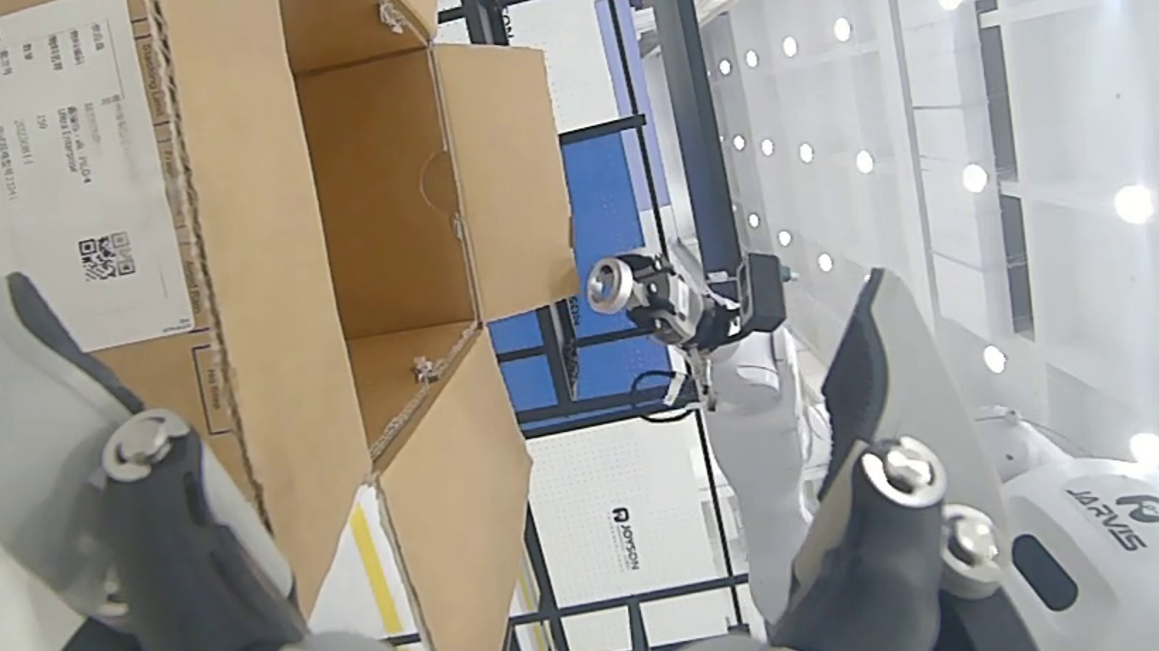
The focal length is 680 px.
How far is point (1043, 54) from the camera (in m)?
4.396
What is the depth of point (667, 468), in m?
3.508
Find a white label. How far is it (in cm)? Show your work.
Position in the image: (61, 141)
Edges: (32, 7), (105, 347)
Span in the image = √((105 - 32)² + (347 - 7)²) = 348 px
True span ≈ 12.7 cm
Depth = focal length × true span / span in the image = 680 × 12.7 / 348 = 24.8 cm
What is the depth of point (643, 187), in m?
3.461
